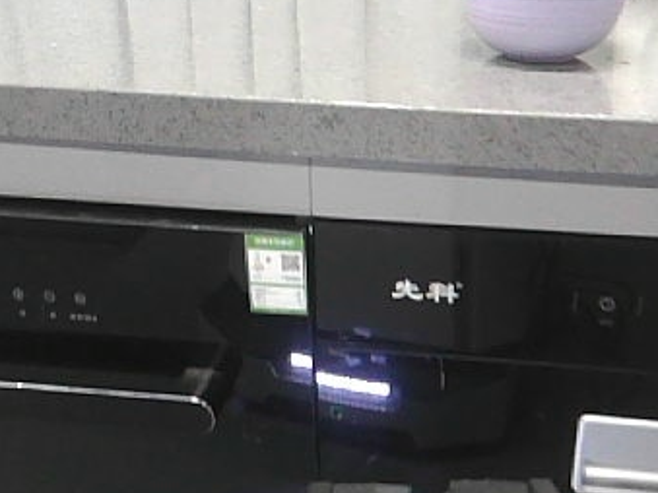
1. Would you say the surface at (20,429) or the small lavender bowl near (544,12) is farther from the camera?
The surface at (20,429).
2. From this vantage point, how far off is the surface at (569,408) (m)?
Around 0.73 meters.
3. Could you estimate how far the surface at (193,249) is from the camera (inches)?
Around 29 inches.
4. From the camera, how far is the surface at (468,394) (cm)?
Around 74 centimeters.
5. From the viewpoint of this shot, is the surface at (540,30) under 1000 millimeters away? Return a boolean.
True
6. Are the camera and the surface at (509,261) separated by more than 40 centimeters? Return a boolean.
True
